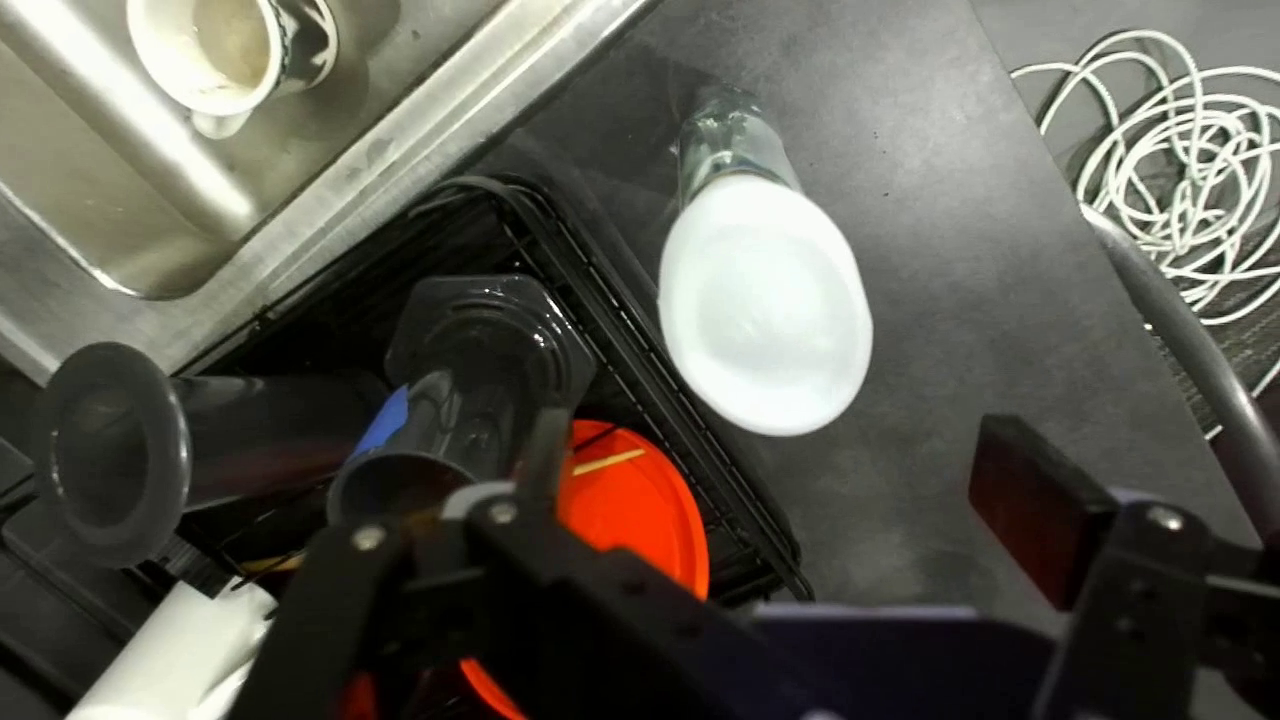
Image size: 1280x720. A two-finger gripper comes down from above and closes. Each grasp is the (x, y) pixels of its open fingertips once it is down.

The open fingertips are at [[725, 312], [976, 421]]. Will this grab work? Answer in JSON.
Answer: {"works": false, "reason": "finger_hits_object"}

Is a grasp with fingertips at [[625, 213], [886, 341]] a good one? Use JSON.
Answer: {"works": true}

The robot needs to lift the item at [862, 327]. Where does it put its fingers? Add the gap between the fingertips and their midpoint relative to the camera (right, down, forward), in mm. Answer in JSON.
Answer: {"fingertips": [[636, 329], [881, 230]], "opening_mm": 72, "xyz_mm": [31, -22, 204]}

